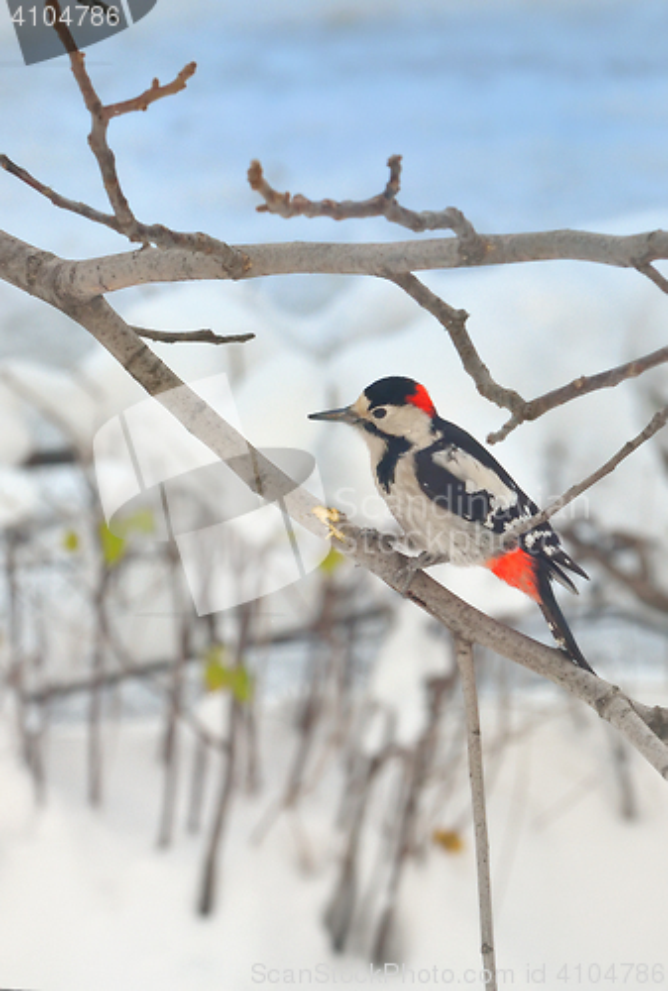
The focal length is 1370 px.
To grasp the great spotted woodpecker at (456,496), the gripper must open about 6.6 cm.
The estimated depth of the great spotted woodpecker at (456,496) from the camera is 76.3 cm.
